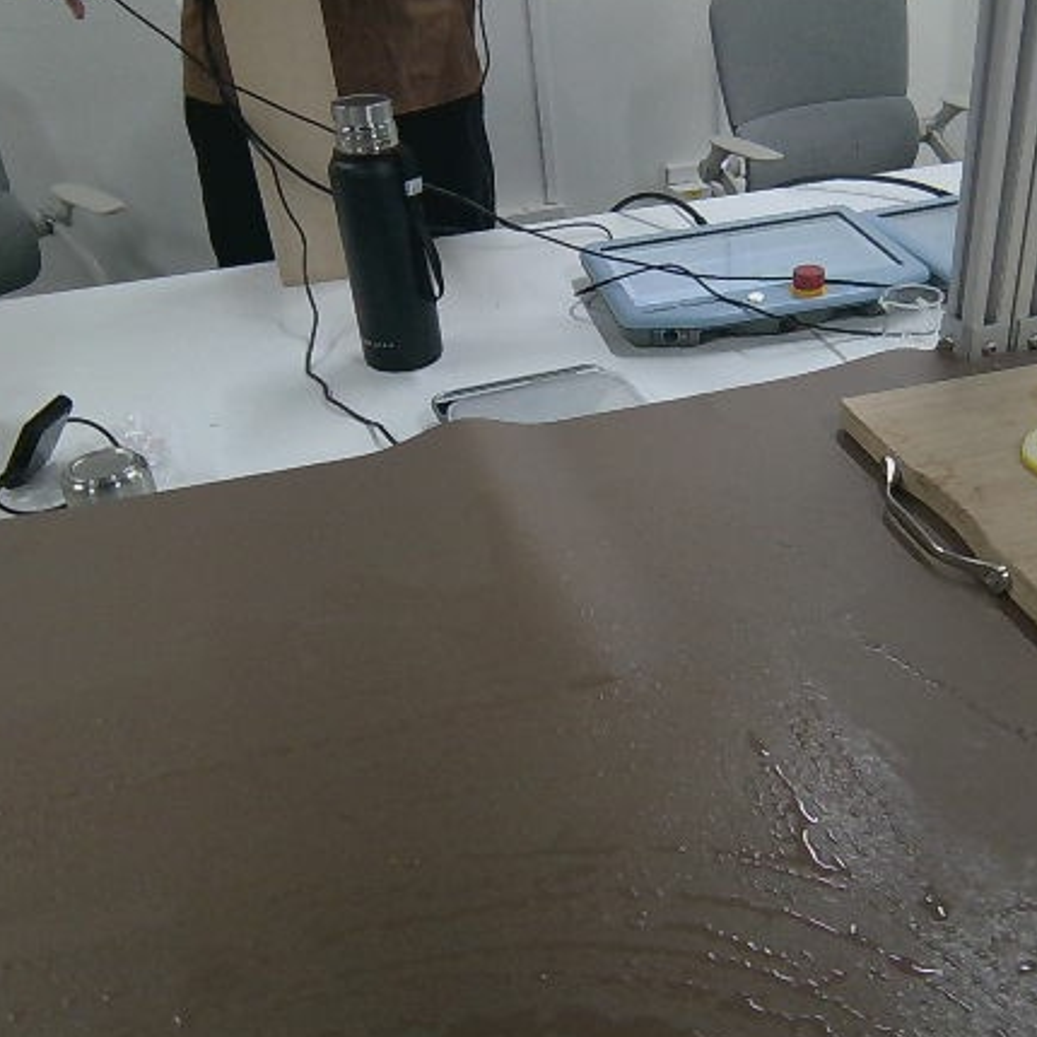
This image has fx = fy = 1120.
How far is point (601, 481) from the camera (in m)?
0.61
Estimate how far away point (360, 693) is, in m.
0.48
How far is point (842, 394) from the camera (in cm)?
68.3
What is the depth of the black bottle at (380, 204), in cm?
92.3
